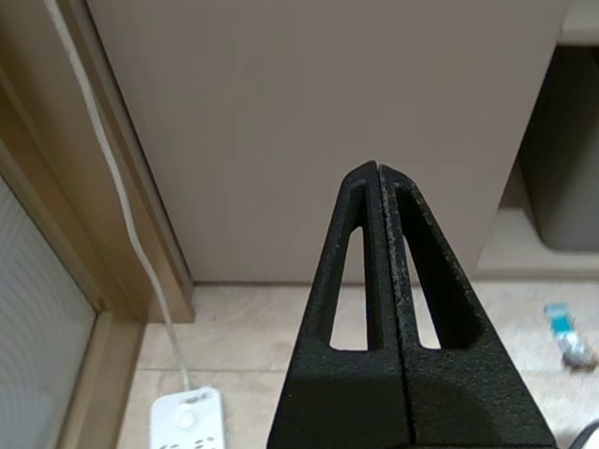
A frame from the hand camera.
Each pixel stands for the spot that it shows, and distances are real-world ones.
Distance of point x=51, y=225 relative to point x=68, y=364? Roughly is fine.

about 17 cm

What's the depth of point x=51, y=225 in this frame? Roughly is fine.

about 57 cm

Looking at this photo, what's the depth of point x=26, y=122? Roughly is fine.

about 51 cm

